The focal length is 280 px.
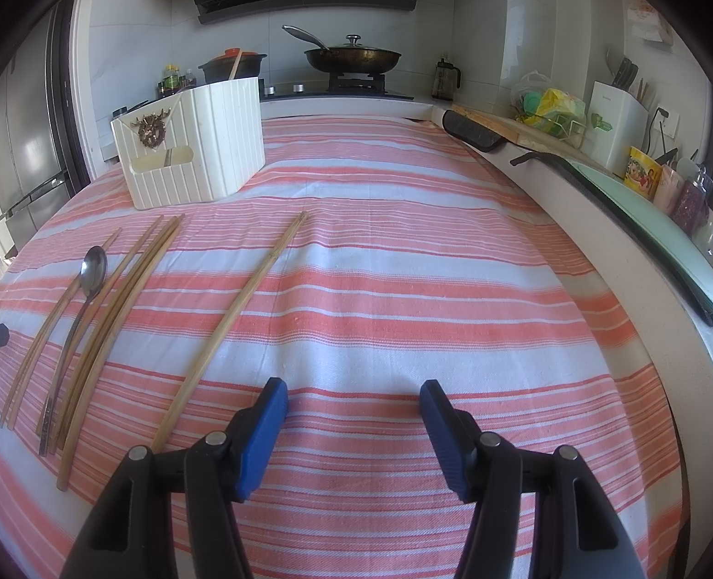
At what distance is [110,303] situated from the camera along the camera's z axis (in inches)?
5.87

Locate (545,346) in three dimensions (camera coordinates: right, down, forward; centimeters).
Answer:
(11.4, 3.2, 13.9)

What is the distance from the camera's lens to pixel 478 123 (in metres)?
0.394

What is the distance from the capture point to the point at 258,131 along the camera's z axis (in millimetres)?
293

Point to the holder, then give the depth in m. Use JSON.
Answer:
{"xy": [192, 143], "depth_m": 0.211}

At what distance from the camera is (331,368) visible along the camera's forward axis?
0.129 metres

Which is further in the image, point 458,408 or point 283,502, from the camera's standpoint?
point 458,408

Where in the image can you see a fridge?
(31, 143)

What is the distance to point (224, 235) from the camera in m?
0.211

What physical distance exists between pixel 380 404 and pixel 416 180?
10.13 inches

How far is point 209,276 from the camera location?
17.4 centimetres

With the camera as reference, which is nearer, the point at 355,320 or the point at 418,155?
the point at 355,320

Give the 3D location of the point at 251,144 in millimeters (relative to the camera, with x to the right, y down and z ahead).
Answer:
(-120, -171, 280)

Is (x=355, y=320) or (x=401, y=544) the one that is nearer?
(x=401, y=544)

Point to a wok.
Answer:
(353, 58)

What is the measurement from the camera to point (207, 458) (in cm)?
5.9

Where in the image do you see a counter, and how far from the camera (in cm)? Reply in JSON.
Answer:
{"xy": [583, 213], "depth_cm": 19.5}

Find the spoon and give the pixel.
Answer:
(91, 270)

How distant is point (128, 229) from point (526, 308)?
0.370 meters

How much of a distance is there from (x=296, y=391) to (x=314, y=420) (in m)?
0.017

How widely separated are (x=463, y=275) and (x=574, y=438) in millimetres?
127

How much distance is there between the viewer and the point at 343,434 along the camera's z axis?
10.5 centimetres
